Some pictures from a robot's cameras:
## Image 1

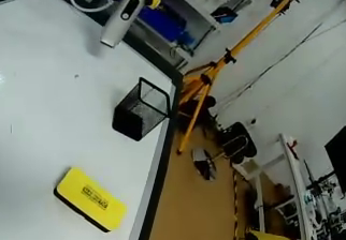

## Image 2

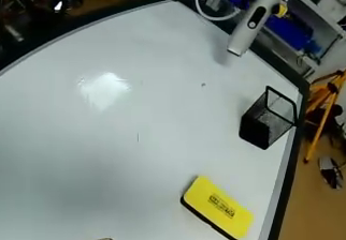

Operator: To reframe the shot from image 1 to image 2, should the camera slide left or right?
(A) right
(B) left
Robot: B
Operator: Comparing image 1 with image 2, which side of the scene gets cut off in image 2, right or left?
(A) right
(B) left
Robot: A
